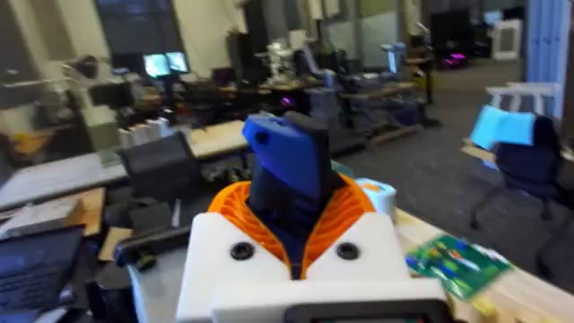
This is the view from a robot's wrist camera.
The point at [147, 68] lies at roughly 4.98 meters from the camera.
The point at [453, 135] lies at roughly 4.42 meters from the camera.
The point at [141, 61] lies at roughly 4.94 meters from the camera.
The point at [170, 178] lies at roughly 1.89 meters from the camera.
